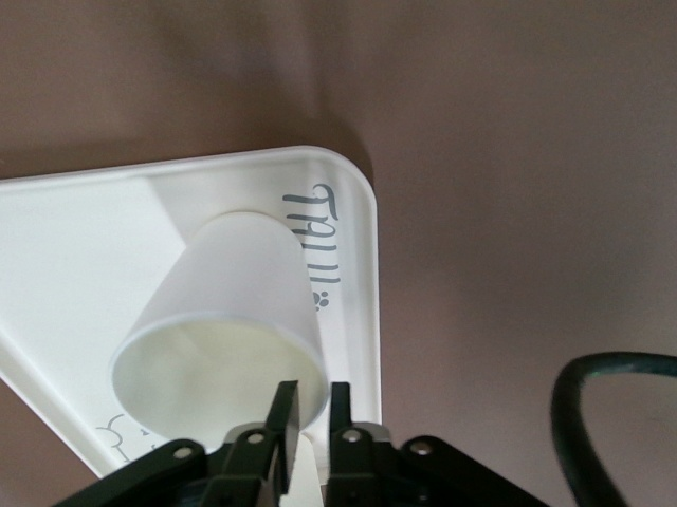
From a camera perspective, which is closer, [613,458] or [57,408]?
[57,408]

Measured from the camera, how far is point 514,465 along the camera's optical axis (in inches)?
15.20

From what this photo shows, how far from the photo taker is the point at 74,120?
6.52 inches

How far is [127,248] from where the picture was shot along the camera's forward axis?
0.201m

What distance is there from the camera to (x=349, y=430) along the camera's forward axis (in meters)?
0.119

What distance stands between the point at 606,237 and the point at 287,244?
0.180 metres

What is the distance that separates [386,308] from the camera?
0.247 metres

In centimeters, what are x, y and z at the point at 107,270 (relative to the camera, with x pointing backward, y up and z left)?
(-20.8, -0.8, 11.9)

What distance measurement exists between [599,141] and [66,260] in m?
0.265

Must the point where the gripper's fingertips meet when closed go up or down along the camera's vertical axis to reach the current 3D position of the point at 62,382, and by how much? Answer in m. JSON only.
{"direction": "down", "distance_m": 0.021}

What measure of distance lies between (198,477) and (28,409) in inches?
9.66

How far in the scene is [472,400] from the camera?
0.314m

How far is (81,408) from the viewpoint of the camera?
0.275 meters

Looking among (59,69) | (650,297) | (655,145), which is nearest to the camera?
(59,69)

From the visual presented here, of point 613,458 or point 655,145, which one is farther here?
point 613,458

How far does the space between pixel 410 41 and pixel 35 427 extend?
1.124ft

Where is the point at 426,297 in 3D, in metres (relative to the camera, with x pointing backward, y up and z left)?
(-0.244, -0.025, -0.051)

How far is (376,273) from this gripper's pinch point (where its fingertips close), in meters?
0.077

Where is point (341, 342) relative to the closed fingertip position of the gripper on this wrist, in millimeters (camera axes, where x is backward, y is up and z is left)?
(-87, 6, -11)

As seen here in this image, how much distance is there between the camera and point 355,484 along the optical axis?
0.089m

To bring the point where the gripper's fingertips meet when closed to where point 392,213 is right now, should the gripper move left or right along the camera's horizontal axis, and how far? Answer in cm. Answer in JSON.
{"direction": "right", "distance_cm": 3.7}

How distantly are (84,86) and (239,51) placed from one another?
0.063 metres

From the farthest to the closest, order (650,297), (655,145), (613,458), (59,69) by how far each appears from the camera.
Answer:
1. (613,458)
2. (650,297)
3. (655,145)
4. (59,69)

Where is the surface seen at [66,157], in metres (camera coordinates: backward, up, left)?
(-0.174, 0.042, 0.118)

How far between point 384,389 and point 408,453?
0.193 metres

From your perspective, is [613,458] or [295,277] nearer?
[295,277]

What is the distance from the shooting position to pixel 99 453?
30.7cm
